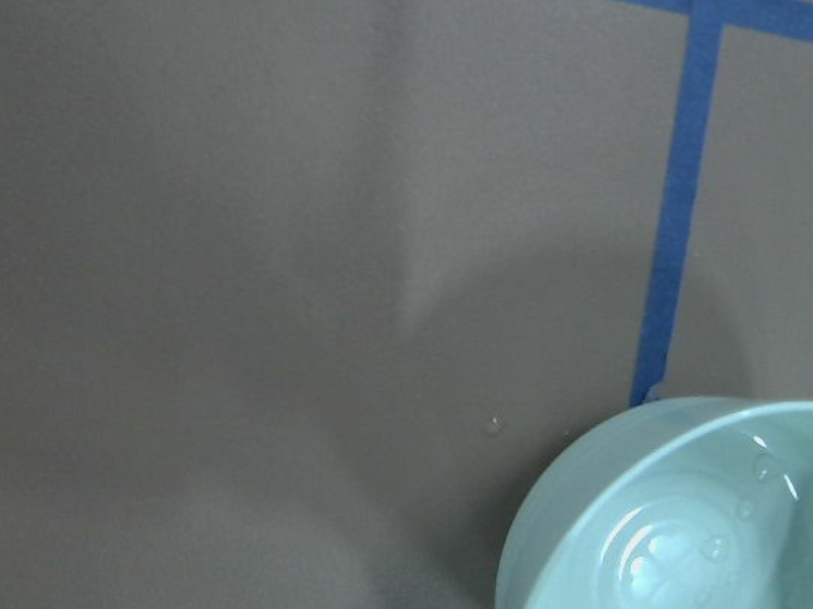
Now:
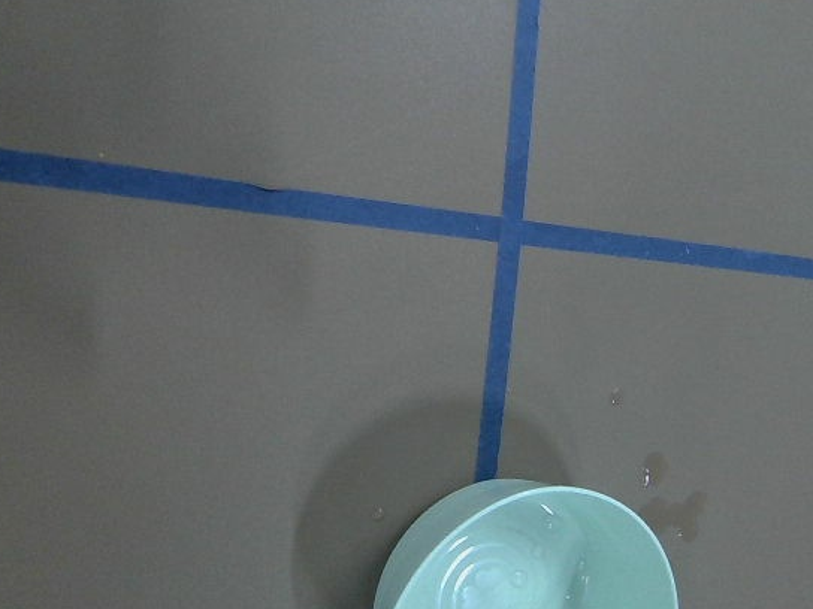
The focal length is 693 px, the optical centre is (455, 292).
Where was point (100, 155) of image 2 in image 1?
out of view
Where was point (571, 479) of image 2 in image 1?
[768, 389]
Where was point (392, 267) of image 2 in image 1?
[527, 45]
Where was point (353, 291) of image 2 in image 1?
[467, 80]
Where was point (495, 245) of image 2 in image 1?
[685, 21]
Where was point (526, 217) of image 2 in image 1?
out of view
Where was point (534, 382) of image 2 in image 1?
[727, 243]
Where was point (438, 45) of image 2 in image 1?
out of view
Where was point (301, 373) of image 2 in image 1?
[385, 208]
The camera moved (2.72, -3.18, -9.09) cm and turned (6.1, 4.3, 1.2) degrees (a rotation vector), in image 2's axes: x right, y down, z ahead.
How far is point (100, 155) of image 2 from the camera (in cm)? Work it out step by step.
Same point in image 1: out of view, so can't triangulate
Depth ~ 22.4 cm
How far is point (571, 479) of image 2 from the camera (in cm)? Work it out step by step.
Same point in image 1: (768, 389)
Lens distortion: small
Without the rotation = (768, 389) rotated by (-6.1, -4.3, -1.2) degrees = (715, 455)
Parallax in x = 715 - 571 = 144 px
Pixels from centre = 715 - 455 = 260 px
Depth = (focal length * move right - pixels from centre * move ahead) / parallax = (693 * 2.72 - 260 * (-9.09)) / 144 = (1884.96 - (-2363.4)) / 144 = 4248.36 / 144 = 29.5 cm
